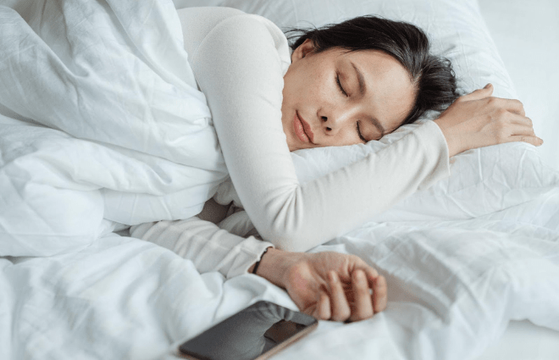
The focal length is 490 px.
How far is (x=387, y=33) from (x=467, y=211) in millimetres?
446

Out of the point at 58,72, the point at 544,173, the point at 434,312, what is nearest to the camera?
the point at 434,312

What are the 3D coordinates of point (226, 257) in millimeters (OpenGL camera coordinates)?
(-88, -129, -809)

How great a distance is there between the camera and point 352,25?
117cm

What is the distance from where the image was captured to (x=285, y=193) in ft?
2.65

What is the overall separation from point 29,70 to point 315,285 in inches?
23.0

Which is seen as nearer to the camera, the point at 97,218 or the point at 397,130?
the point at 97,218

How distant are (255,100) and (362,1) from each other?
829 mm

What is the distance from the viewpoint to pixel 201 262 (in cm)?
83

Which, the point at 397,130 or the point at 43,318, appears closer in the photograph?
the point at 43,318

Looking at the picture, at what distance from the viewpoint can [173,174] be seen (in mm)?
858

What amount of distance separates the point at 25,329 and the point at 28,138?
0.31 meters

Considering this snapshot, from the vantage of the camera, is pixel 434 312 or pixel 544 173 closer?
pixel 434 312

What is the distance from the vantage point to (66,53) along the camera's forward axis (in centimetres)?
83

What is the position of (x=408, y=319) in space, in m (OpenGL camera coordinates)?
(0.17, -0.18, -0.64)

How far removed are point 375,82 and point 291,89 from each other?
175mm

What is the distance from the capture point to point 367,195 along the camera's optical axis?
831 mm

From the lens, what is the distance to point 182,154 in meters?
0.84

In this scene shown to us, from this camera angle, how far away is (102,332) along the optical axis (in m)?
0.60

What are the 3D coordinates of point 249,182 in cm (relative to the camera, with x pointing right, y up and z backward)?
(-5, 0, -82)

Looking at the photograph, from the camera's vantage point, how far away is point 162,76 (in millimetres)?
862

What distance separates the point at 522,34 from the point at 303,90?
1.10 m

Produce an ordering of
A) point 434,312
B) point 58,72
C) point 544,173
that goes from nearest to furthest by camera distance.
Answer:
point 434,312, point 58,72, point 544,173
